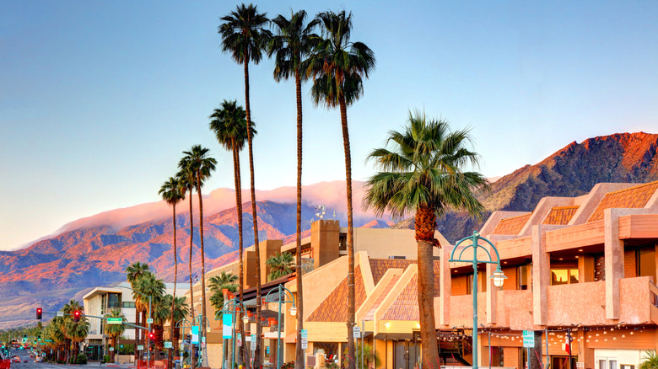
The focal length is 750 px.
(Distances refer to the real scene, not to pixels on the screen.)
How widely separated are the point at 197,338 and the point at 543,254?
145ft

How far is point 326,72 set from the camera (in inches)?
1671

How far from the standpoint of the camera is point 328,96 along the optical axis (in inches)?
1694

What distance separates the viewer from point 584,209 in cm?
3828

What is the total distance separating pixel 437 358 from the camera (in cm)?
3381

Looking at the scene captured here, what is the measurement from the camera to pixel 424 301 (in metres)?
34.5

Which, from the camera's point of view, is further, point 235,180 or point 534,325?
point 235,180

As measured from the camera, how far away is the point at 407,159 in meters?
37.0

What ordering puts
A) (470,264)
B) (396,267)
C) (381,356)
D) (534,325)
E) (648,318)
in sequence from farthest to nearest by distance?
(396,267) → (381,356) → (470,264) → (534,325) → (648,318)

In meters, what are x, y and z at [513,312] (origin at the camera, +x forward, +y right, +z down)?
(39.00, 9.57, 6.68)

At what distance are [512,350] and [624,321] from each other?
44.5ft

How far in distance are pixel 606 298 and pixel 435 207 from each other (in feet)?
28.8

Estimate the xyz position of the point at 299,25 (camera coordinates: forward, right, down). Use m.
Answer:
(48.66, -1.89, -10.30)

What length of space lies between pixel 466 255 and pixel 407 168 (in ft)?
55.2

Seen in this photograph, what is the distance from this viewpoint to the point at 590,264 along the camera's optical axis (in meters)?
36.7

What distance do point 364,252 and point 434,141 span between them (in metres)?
32.4

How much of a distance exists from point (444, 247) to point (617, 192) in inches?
485

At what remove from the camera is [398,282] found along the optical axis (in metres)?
57.8

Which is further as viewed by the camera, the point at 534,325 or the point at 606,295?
the point at 534,325

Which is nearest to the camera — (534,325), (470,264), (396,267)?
(534,325)

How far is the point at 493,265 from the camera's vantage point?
138 ft

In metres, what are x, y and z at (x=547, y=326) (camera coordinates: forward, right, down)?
(36.22, 10.52, 6.85)
